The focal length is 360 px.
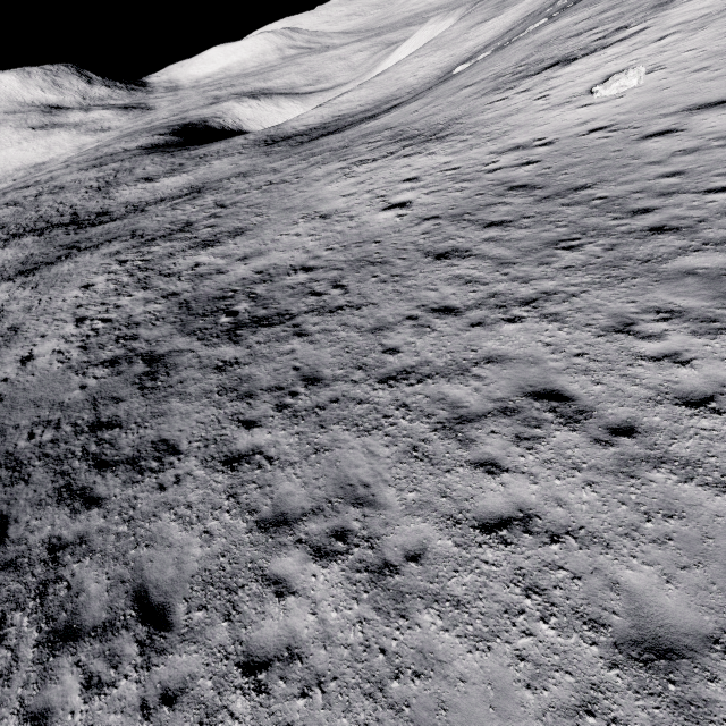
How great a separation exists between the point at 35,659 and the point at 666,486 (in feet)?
35.5

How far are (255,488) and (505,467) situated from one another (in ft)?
16.5

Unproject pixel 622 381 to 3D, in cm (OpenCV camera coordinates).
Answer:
(492, 36, 689)

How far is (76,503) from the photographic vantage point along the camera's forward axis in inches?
351

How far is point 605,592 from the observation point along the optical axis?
478 centimetres

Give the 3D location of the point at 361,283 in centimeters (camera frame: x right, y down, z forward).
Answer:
(-6, -284, 1290)

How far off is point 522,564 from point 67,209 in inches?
2622

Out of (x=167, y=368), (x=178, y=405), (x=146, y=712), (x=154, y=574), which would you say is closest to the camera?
(x=146, y=712)

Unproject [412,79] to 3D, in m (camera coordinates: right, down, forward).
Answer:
(8.12, -46.59, 59.75)

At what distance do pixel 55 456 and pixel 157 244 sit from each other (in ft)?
64.6

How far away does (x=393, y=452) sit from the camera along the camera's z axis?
738 cm

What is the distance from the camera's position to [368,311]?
11.4 m

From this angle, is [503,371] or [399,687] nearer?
[399,687]

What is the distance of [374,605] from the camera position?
18.0 ft

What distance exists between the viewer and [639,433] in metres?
6.11

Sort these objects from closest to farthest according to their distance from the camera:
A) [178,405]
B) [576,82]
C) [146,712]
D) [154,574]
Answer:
1. [146,712]
2. [154,574]
3. [178,405]
4. [576,82]

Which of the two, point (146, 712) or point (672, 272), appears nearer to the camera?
point (146, 712)

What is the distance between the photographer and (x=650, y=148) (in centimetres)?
1237

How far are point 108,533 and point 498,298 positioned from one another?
10.9 metres

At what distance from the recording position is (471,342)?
29.4 ft

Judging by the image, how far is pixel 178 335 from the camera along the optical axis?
1423 cm

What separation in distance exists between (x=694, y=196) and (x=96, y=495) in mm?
17442

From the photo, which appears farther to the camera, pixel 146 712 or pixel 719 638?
pixel 146 712
